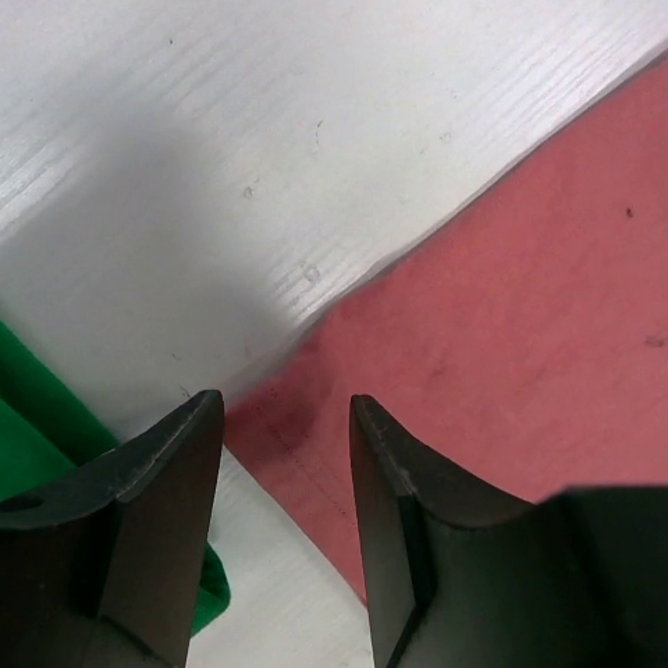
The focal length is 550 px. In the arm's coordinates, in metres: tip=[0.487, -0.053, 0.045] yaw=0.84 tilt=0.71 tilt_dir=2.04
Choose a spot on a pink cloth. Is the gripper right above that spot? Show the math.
Pink cloth: pixel (560, 341)
Spot straight below the gripper: (272, 387)
Offset right in the image ≈ 0.103 m
Offset up in the image ≈ 0.008 m
Image right, in the arm's axes = (cos(yaw), sin(yaw)) = (cos(0.84), sin(0.84)) = (0.667, 0.745)
Image up, in the arm's axes = (-sin(yaw), cos(yaw)) = (-0.745, 0.667)
Move = offset right × image right + offset up × image up = 0.103 × (0.667, 0.745) + 0.008 × (-0.745, 0.667) = (0.063, 0.082) m
Goal = tip + move = (0.487, -0.053) + (0.063, 0.082) = (0.550, 0.029) m
Length of the move = √(0.063² + 0.082²) = 0.103 m
Lined up (within 0.02 m)? 0.103 ≥ 0.02, so no
